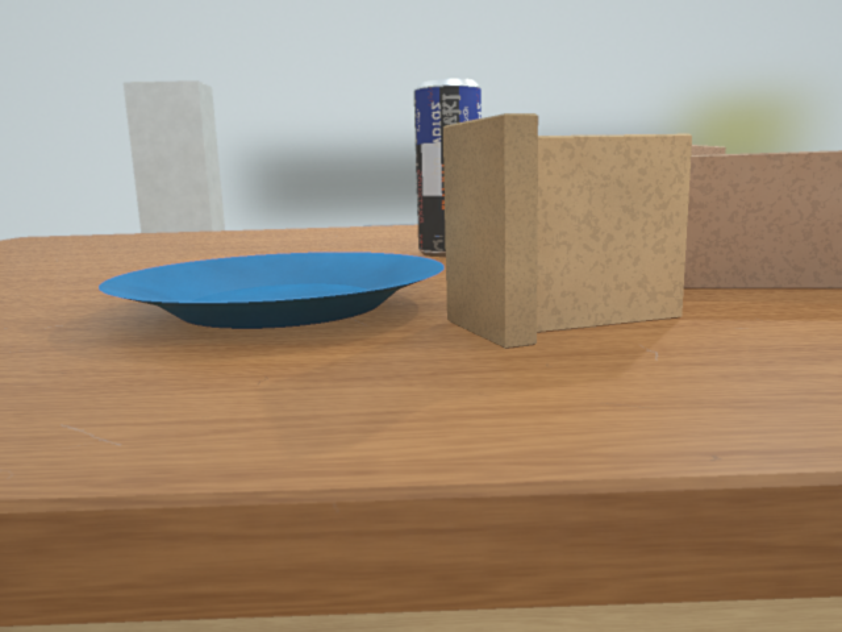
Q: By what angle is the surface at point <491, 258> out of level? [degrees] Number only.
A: 90
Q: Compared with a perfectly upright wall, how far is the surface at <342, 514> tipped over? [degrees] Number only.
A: 0
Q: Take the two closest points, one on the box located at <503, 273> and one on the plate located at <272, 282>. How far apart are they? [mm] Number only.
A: 11
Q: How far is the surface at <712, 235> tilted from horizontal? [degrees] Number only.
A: 90
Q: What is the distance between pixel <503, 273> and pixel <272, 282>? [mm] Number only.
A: 186
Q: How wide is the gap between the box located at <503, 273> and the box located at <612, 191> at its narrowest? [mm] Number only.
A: 4
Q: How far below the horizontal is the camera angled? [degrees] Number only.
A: 12
